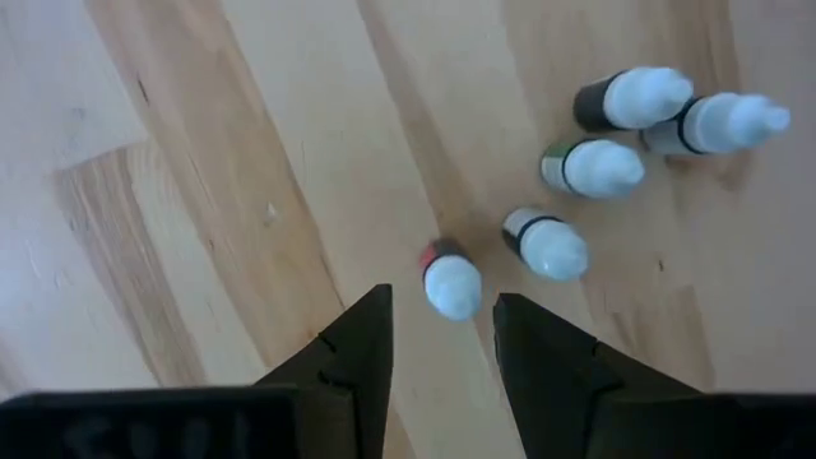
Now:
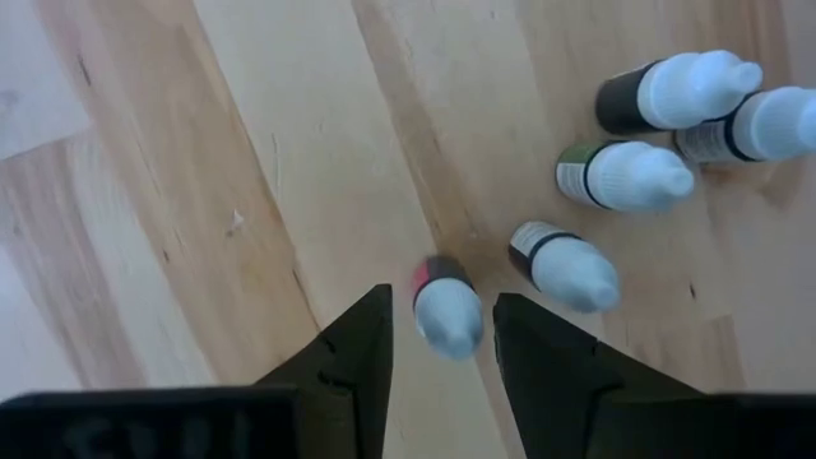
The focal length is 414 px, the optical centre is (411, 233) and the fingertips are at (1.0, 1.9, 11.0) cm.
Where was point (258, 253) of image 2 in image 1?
[289, 239]
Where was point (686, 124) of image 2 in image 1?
[642, 125]
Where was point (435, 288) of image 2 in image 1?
[440, 264]
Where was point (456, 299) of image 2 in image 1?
[458, 273]
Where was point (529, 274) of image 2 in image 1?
[519, 251]
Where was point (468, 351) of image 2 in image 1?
[469, 313]
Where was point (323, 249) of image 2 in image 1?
[344, 236]
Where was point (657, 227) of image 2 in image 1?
[628, 210]
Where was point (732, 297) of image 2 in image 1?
[695, 270]
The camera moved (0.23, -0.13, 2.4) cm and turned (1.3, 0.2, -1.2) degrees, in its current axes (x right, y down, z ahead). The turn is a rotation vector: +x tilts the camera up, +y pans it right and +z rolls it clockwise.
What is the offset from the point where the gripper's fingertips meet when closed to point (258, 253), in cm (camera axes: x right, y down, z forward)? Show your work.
Same point in image 1: (289, 239)
Lens distortion: small
With the camera's turn undone = (289, 239) rotated by (-1.3, -0.2, 1.2) degrees = (287, 246)
Parallax in x = 287 - 258 = 29 px
Pixels from centre = 287 - 411 = -124 px
Depth = (focal length * move right - pixels from centre * move ahead) / parallax = (414 * 0.23 - (-124) * 2.4) / 29 = (95.22 - (-297.6)) / 29 = 392.82 / 29 = 13.5 cm
Right of the camera = (x - centre x) * depth / focal length = (258 - 411) * 13.5 / 414 = -5.0 cm
Down from the camera = (y - centre y) * depth / focal length = (253 - 233) * 13.5 / 414 = 0.7 cm
Offset = (right, down, depth) - fingertips = (-5.0, 0.7, 13.5) - (1.0, 1.9, 11.0) = (-6.0, -1.2, 2.5) cm
Would the fingertips close on that exact spot? no
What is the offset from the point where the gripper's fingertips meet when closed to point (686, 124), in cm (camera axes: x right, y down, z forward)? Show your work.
Same point in image 1: (642, 125)
Lens distortion: small
With the camera's turn undone = (642, 125) rotated by (-1.3, -0.2, 1.2) degrees = (641, 140)
Parallax in x = 641 - 686 = -45 px
Pixels from centre = 641 - 411 = 230 px
Depth = (focal length * move right - pixels from centre * move ahead) / parallax = (414 * 0.23 - 230 * 2.4) / (-45) = (95.22 - 552) / (-45) = -456.78 / (-45) = 10.2 cm
Right of the camera = (x - centre x) * depth / focal length = (686 - 411) * 10.2 / 414 = 6.8 cm
Down from the camera = (y - centre y) * depth / focal length = (124 - 233) * 10.2 / 414 = -2.7 cm
Offset = (right, down, depth) - fingertips = (6.8, -2.7, 10.2) - (1.0, 1.9, 11.0) = (5.8, -4.6, -0.8) cm
Would the fingertips close on that exact spot? no
